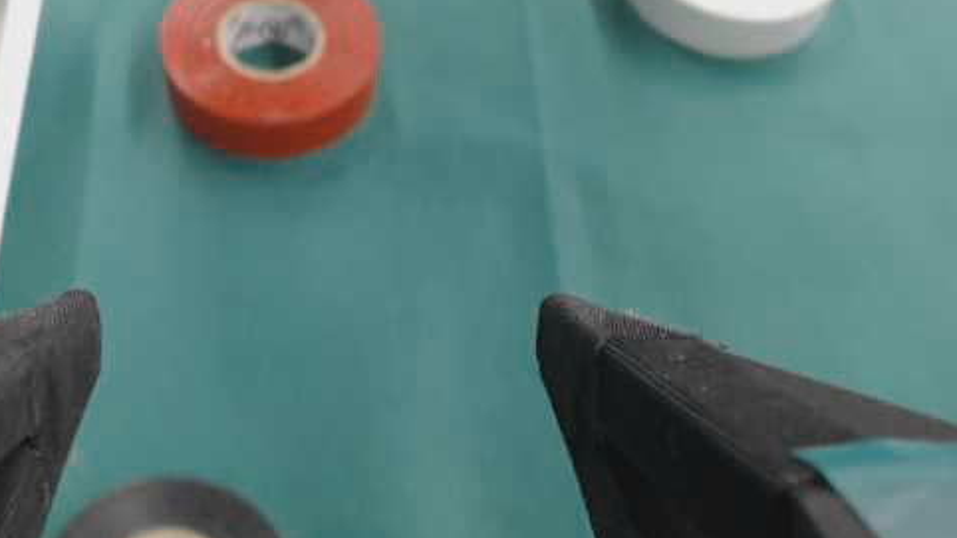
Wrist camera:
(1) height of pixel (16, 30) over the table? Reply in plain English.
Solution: Its height is 39mm.
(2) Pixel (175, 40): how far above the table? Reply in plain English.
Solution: It's 18mm up.
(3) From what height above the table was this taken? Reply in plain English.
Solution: It's 325mm up.
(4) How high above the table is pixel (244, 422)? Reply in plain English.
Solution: Its height is 0mm.
